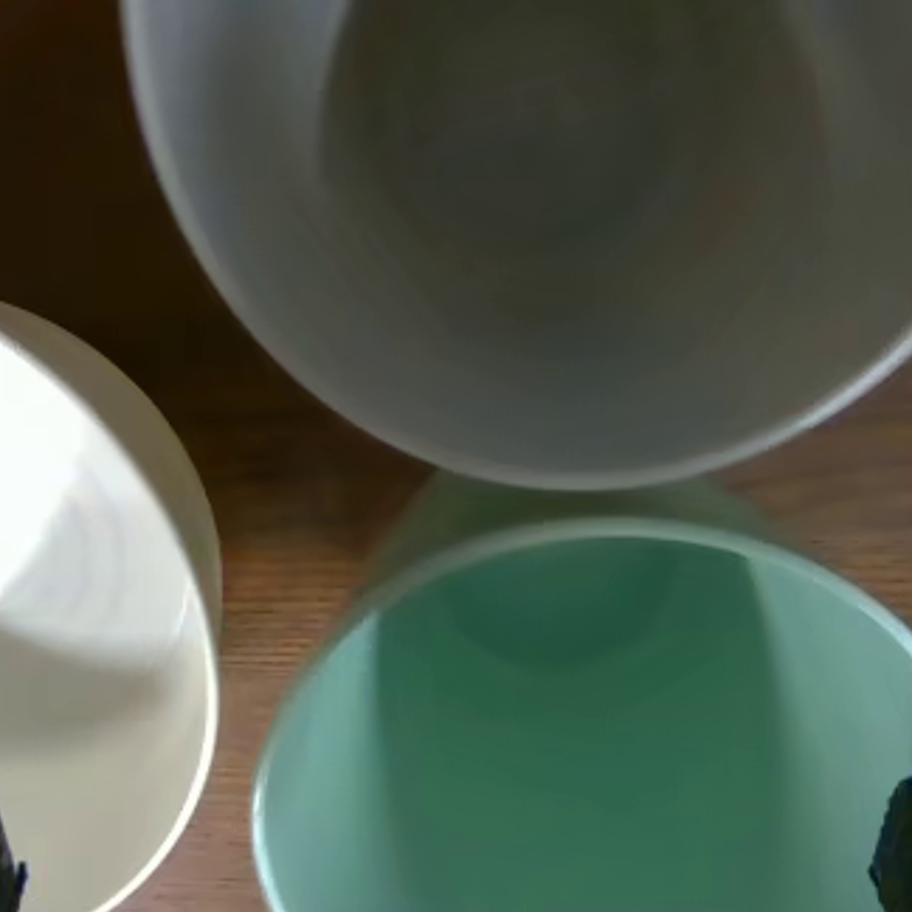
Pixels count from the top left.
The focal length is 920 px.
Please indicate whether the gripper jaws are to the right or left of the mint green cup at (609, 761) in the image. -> Left.
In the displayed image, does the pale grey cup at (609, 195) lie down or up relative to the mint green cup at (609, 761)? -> Up.
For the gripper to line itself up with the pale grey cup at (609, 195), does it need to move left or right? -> Right.
